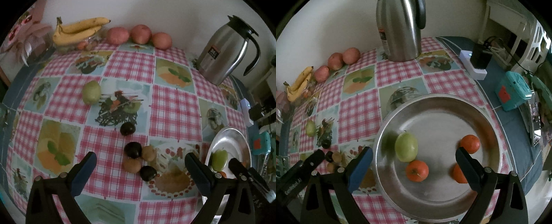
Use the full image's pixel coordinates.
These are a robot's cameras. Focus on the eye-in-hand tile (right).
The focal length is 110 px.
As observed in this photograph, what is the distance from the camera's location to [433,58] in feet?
0.961

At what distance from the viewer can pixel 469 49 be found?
1.053ft

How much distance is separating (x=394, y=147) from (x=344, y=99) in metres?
0.207

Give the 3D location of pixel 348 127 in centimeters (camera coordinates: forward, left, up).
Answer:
(22.0, 15.5, -2.1)

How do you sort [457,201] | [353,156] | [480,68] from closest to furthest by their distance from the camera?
[457,201] → [353,156] → [480,68]

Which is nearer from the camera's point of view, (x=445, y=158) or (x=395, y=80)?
(x=445, y=158)

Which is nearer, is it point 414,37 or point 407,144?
point 407,144

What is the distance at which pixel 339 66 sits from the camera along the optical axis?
31.6 cm

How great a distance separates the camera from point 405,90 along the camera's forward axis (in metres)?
0.248

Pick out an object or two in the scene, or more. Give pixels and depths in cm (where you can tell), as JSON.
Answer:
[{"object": "green guava", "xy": [406, 148], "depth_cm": 16.1}, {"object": "teal box", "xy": [512, 89]}, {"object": "metal plate", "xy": [431, 98], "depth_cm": 19.7}, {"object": "white power strip", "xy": [472, 67], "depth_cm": 23.6}]

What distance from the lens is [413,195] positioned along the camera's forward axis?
0.504 feet

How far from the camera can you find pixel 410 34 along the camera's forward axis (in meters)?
0.223

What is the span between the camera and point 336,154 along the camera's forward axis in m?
0.177

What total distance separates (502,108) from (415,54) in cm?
30.1

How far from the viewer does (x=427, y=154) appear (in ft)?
0.611

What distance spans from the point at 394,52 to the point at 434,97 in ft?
0.653

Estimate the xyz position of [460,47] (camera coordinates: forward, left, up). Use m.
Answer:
(0.326, -0.189, 0.290)

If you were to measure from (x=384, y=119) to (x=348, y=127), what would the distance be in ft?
0.315
